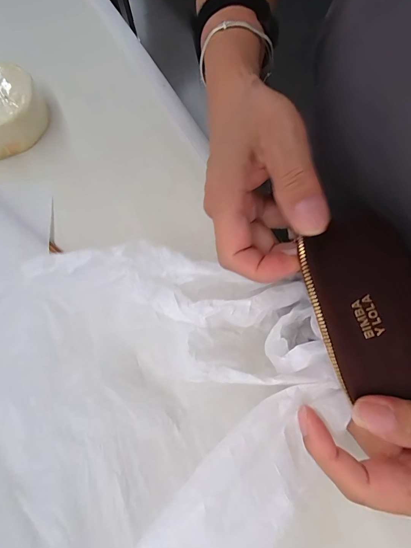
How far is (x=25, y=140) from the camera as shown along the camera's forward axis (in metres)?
0.281

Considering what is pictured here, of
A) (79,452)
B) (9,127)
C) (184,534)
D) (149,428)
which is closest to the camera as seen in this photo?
(184,534)

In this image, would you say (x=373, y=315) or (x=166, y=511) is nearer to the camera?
(x=166, y=511)

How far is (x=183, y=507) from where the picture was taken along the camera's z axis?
141mm

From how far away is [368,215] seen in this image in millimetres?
182

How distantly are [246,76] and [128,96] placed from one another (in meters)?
0.191

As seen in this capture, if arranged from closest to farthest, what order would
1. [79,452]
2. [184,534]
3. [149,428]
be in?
[184,534], [79,452], [149,428]

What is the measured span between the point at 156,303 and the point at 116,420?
0.233ft

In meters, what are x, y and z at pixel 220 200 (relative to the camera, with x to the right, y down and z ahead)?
(0.008, -0.042, 0.171)

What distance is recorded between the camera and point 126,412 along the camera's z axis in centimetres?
17.8

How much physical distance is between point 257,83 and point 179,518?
231 mm

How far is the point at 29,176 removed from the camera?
278 mm

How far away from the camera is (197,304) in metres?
0.182

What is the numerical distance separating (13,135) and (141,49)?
192mm

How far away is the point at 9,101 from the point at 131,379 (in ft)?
0.916

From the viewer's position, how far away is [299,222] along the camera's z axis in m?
0.150

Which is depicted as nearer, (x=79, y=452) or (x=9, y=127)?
(x=79, y=452)

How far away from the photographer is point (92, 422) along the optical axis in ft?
0.550

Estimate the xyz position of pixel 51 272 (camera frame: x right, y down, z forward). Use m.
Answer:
(-0.097, -0.001, 0.181)

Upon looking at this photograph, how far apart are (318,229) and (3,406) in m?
0.182

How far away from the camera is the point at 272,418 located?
17.1 cm

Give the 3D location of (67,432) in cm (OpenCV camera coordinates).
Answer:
(-7.5, 8.5, 16.0)

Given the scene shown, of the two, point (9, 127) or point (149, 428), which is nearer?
point (149, 428)
